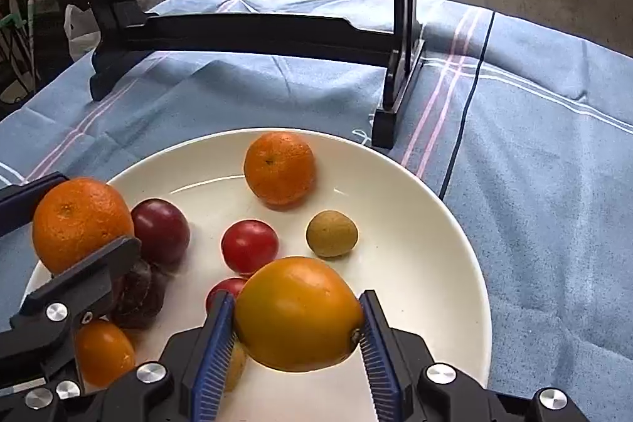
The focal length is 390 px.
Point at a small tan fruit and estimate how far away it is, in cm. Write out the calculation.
Location: (330, 234)
Opposite edges: (305, 235), (359, 235)
Size in the image = 359 - 305 = 54 px
True size ≈ 2.9 cm
Depth = focal length * true size / size in the image = 390 * 2.9 / 54 = 20.9 cm
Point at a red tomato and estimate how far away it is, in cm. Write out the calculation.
Location: (249, 245)
Opposite edges: (224, 261), (273, 229)
Size in the image = sqrt((273 - 224)^2 + (261 - 229)^2) = 59 px
True size ≈ 3.1 cm
Depth = focal length * true size / size in the image = 390 * 3.1 / 59 = 20.5 cm
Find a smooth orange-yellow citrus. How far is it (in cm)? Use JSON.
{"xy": [297, 314], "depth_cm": 10.1}
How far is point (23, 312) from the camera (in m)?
0.10
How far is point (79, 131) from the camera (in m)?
0.35
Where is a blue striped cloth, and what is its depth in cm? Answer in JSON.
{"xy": [608, 184], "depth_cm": 22.7}
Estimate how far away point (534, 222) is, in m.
0.22
